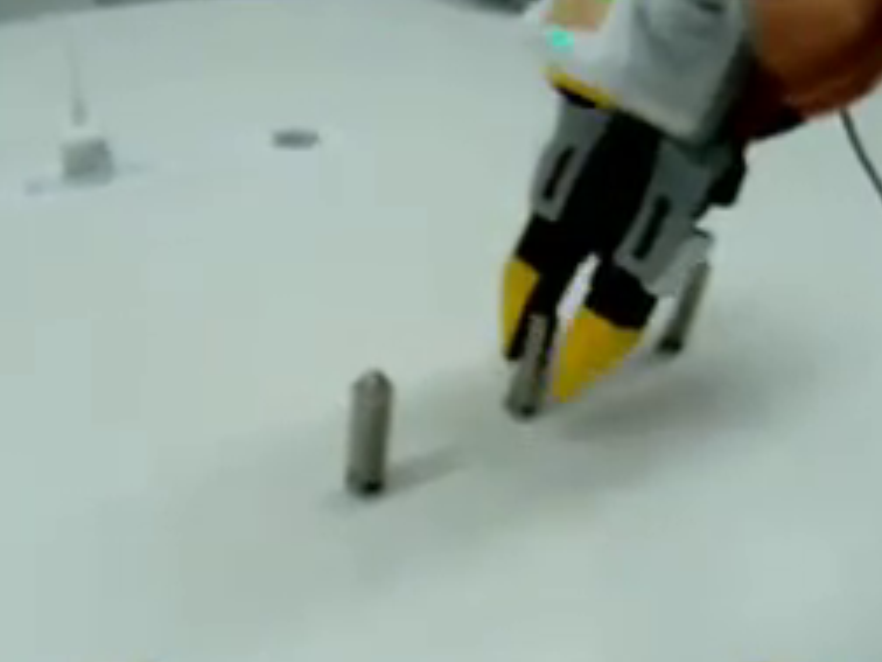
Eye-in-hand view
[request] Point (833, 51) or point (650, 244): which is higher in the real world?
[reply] point (833, 51)
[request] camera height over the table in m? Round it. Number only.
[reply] 0.23
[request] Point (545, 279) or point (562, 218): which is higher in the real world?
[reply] point (562, 218)
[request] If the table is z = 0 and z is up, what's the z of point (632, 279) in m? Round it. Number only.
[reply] 0.09
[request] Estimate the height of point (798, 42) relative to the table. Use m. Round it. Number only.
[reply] 0.19
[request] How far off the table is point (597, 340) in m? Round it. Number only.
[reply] 0.06
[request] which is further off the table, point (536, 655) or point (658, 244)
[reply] point (658, 244)
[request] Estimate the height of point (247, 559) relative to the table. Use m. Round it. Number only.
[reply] 0.00
